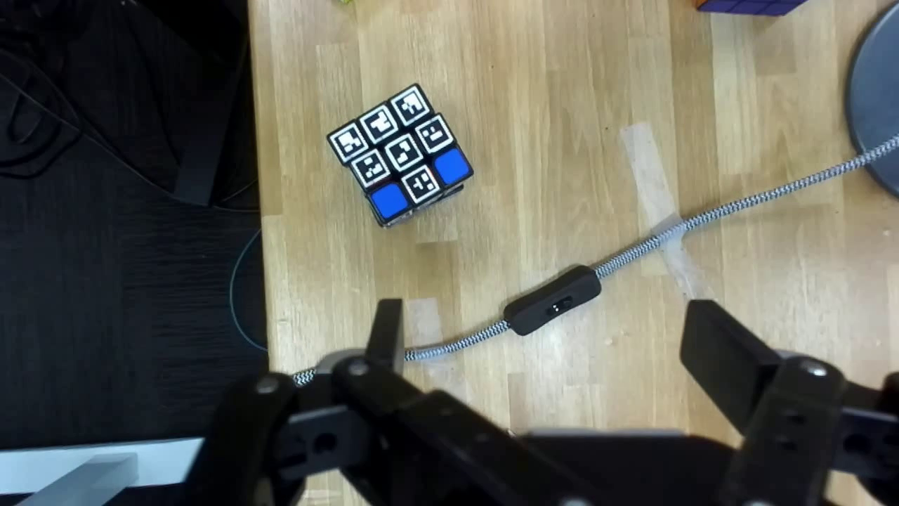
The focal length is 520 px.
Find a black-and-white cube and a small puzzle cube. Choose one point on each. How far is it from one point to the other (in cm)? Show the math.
Black-and-white cube: pixel (369, 167), depth ≈ 26.1 cm
Small puzzle cube: pixel (395, 146), depth ≈ 26.2 cm
Difference in the image plane ≈ 1.7 cm
Depth difference = 26.2 − 26.1 = 0.1 cm
Total distance = √(difference in the image plane² + depth difference²) = √(1.7² + 0.1²) = 1.7 cm
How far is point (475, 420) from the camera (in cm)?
9.1
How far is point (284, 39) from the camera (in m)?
0.311
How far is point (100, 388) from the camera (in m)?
1.038
